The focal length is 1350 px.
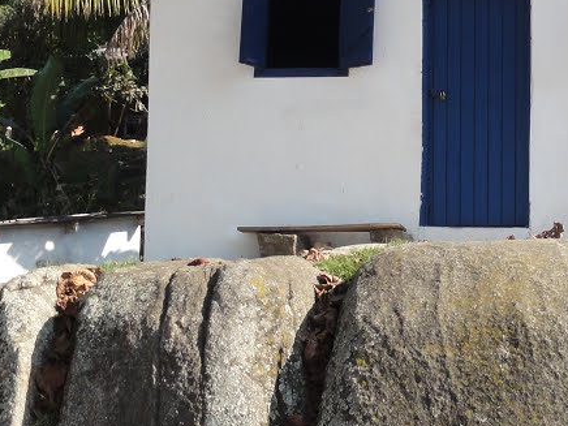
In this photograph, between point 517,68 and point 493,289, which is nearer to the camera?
point 493,289

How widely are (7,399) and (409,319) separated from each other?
266 cm

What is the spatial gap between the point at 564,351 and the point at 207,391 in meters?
2.13

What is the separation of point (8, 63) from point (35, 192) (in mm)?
3042

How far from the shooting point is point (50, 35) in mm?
23472

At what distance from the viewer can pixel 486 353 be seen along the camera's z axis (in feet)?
25.3

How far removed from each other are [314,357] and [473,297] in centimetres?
108

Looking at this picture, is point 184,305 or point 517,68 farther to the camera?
point 517,68

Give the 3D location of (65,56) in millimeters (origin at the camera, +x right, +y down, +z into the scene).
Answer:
(-3786, -2732, 23918)

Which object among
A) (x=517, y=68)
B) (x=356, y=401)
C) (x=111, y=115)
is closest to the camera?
(x=356, y=401)

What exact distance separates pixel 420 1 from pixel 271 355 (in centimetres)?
474

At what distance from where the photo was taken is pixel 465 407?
761cm

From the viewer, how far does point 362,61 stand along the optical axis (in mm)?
11991

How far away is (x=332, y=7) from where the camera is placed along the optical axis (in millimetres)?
15155

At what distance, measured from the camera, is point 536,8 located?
11740 mm

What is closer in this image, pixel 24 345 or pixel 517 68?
pixel 24 345

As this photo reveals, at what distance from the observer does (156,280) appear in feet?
28.7

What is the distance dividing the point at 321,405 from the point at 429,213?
4.25 meters

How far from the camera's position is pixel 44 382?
29.0 ft

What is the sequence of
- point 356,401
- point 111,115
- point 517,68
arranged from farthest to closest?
point 111,115
point 517,68
point 356,401

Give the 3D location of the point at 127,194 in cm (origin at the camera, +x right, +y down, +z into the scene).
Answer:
(-243, -29, 2137)

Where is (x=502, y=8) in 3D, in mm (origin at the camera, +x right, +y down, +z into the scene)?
(1953, -1835, 11945)

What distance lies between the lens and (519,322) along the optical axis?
7.79 m
